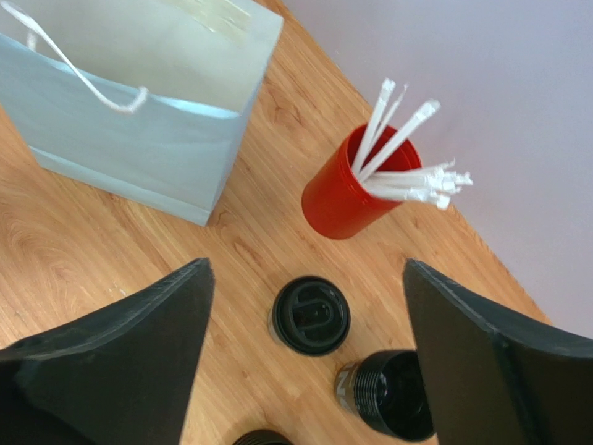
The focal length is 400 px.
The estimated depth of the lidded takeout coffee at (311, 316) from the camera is 431 mm.
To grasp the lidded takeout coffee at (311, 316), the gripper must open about 86 mm.
